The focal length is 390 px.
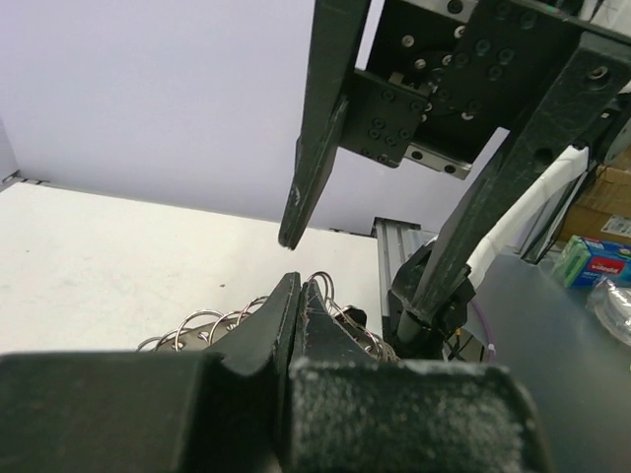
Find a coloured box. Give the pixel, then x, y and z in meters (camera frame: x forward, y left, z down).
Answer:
(595,261), at (0.644, -0.475, 0.035)

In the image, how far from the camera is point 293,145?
0.70 meters

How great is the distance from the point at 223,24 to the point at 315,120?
538mm

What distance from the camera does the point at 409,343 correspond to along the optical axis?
50.6 centimetres

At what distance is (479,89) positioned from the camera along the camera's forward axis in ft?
0.52

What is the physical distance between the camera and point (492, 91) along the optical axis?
0.16m

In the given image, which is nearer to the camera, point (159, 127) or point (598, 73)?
point (598, 73)

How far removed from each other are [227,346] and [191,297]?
0.50 metres

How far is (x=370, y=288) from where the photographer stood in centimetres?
62.2

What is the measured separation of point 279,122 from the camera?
0.68 m

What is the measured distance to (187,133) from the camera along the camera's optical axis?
708 mm

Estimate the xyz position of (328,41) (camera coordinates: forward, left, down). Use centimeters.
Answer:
(14.7, -0.6, -7.6)

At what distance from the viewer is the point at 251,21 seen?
59.3 cm

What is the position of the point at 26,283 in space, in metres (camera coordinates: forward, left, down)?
(0.536, 0.402, 0.059)

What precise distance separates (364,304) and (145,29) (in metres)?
0.56

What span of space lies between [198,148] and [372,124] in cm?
61.0

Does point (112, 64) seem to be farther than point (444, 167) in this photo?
Yes
